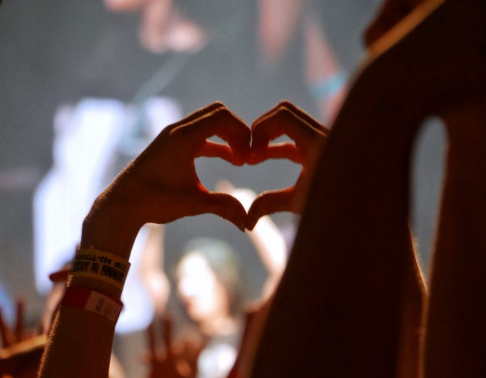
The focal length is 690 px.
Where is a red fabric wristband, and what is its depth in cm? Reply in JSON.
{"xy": [92, 302], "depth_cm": 67.3}
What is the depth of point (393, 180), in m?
0.492
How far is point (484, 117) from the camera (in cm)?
51.9
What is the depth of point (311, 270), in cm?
49.1
